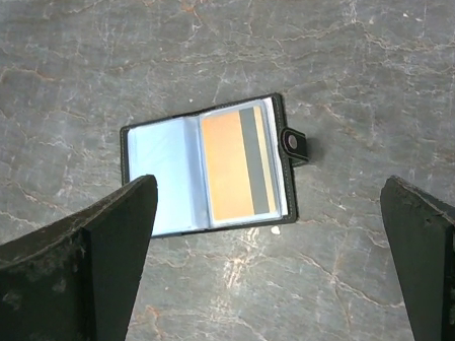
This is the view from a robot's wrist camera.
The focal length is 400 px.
In this image, the card holder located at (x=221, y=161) sits on the gripper's left.
The fingertips would come level with the card holder after a forward move of 11 centimetres.
